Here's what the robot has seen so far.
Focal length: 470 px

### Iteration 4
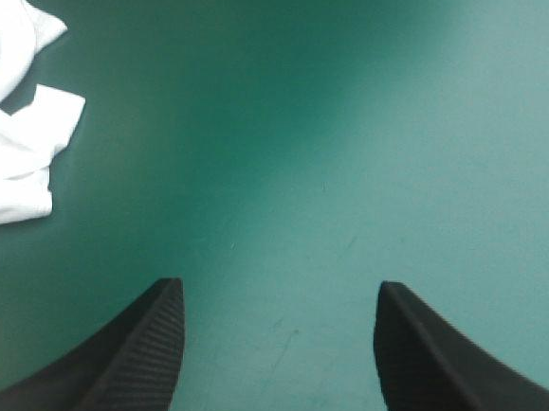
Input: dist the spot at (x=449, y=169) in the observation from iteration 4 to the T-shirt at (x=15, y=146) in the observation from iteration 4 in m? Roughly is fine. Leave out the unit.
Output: 0.35

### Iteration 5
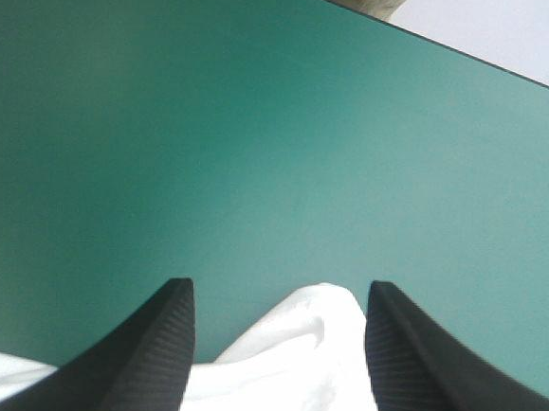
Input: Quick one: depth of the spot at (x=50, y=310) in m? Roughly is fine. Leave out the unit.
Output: 0.28
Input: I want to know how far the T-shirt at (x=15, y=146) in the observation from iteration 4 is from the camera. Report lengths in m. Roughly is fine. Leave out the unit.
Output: 0.37

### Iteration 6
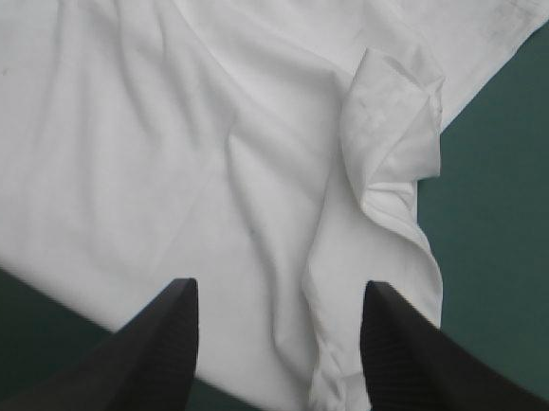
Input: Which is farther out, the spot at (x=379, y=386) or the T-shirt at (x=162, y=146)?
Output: T-shirt at (x=162, y=146)
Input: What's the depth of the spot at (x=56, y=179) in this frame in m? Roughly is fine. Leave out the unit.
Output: 0.30
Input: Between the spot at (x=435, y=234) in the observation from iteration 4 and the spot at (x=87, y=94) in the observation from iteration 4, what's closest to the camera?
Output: spot at (x=435, y=234) in the observation from iteration 4
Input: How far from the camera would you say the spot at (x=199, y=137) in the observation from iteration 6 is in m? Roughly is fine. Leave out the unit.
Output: 0.30
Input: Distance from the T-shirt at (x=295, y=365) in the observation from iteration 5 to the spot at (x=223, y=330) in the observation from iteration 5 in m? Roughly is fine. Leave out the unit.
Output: 0.05
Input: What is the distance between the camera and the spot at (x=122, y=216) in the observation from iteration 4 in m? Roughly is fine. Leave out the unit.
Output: 0.36
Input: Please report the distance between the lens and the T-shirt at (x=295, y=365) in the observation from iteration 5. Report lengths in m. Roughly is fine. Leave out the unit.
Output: 0.27
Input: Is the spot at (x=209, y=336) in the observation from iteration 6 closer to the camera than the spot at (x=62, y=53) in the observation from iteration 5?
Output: yes
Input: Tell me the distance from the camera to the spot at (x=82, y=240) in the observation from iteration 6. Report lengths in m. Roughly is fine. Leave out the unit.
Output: 0.29
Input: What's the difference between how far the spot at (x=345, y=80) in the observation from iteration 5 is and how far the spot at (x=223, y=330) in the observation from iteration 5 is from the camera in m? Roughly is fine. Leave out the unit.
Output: 0.04
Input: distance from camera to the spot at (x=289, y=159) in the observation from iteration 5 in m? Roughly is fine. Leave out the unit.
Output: 0.31
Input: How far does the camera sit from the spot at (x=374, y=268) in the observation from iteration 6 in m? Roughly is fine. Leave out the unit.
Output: 0.28
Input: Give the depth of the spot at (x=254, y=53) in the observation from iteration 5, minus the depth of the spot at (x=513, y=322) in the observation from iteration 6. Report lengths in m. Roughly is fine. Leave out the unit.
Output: 0.06
